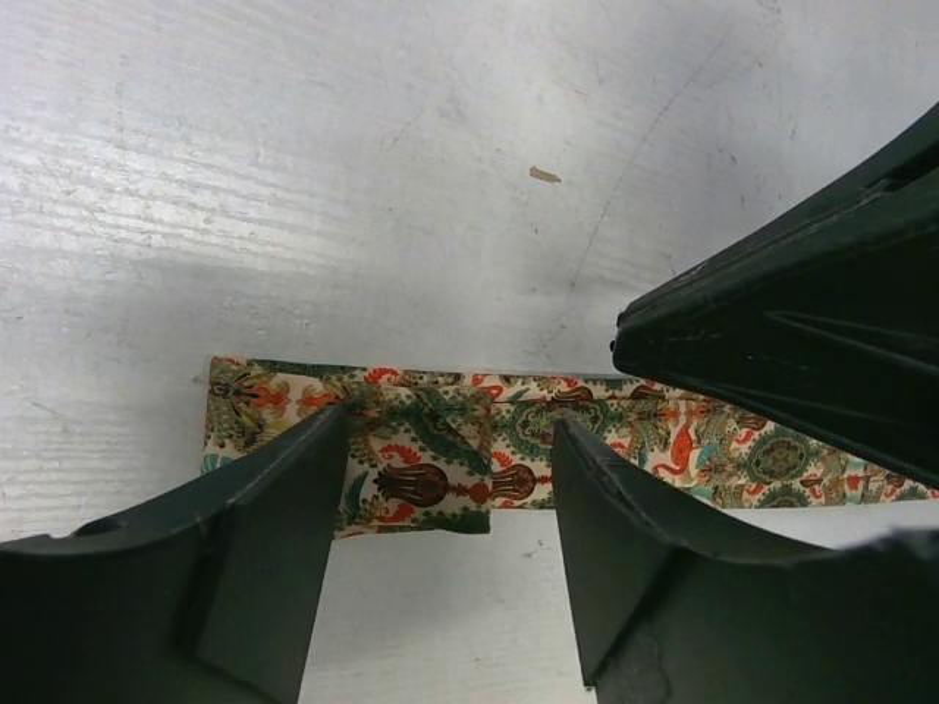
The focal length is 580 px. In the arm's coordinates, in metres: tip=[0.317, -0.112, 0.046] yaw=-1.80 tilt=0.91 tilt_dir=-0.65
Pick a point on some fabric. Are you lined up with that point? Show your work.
Fabric: pixel (451, 448)
Spot straight below the gripper: (405, 407)
Gap right in the image ~ 0.014 m
Gap up in the image ~ -0.013 m
Image right, in the arm's axes = (cos(yaw), sin(yaw)) = (cos(-1.80), sin(-1.80)) = (-0.227, -0.974)
Image up, in the arm's axes = (-sin(yaw), cos(yaw)) = (0.974, -0.227)
Move = gap right * image right + gap up * image up = 0.014 * (-0.227, -0.974) + (-0.013) * (0.974, -0.227) = (-0.016, -0.011) m
New position = tip + move = (0.317, -0.112) + (-0.016, -0.011) = (0.301, -0.123) m
Distance to move = sqrt((-0.016)**2 + (-0.011)**2) = 0.019 m
Lined up (within 0.02 m)? 0.019 < 0.02, so yes
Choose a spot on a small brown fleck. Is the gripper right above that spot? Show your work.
Small brown fleck: pixel (539, 175)
Spot straight below the gripper: (405, 407)
Gap right in the image ~ 0.047 m
Gap up in the image ~ 0.075 m
Image right, in the arm's axes = (cos(yaw), sin(yaw)) = (cos(-1.80), sin(-1.80)) = (-0.227, -0.974)
Image up, in the arm's axes = (-sin(yaw), cos(yaw)) = (0.974, -0.227)
Move = gap right * image right + gap up * image up = 0.047 * (-0.227, -0.974) + 0.075 * (0.974, -0.227) = (0.062, -0.063) m
New position = tip + move = (0.317, -0.112) + (0.062, -0.063) = (0.379, -0.175) m
Distance to move = sqrt(0.062**2 + (-0.063)**2) = 0.088 m
Lined up (within 0.02 m)? 0.088 >= 0.02, so no
